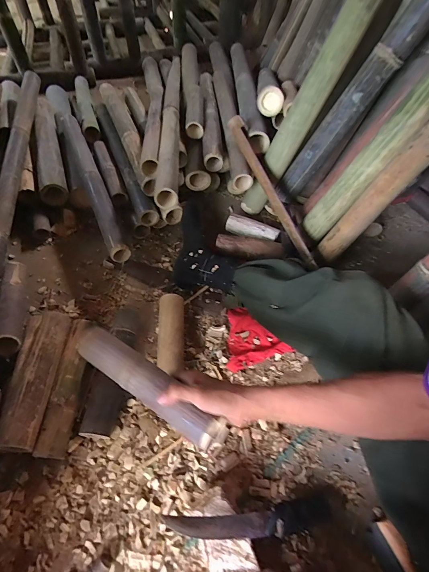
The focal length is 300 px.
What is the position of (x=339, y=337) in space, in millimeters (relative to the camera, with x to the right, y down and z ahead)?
(219, 90, 530)

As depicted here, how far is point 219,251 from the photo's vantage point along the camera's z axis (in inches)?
31.83

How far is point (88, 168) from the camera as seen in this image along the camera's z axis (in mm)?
893

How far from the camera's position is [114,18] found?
6.079ft

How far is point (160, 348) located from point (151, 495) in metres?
0.262

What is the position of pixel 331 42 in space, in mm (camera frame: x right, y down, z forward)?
(268, -556, 689)

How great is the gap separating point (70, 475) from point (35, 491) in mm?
60

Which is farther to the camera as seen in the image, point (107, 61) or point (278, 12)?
point (278, 12)

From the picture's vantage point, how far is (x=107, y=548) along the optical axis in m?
0.494

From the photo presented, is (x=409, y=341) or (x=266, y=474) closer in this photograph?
(x=409, y=341)

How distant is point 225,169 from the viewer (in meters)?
0.961

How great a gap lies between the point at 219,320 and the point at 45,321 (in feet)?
1.255

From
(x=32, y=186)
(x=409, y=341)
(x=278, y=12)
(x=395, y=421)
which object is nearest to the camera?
(x=395, y=421)

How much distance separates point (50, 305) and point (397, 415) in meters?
0.755

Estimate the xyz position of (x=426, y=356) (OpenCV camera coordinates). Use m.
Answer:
(0.312, 0.103, 0.445)

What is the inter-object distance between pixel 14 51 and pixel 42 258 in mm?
1049

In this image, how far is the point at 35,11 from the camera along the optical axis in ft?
5.366

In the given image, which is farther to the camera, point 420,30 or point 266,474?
point 420,30

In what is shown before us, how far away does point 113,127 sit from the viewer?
3.353 ft

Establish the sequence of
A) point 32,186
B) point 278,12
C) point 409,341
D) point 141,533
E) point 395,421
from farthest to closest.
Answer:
1. point 278,12
2. point 32,186
3. point 141,533
4. point 409,341
5. point 395,421

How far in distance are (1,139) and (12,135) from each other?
0.109 ft

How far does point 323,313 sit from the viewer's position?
1.799 ft

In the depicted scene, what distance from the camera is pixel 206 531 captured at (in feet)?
1.482
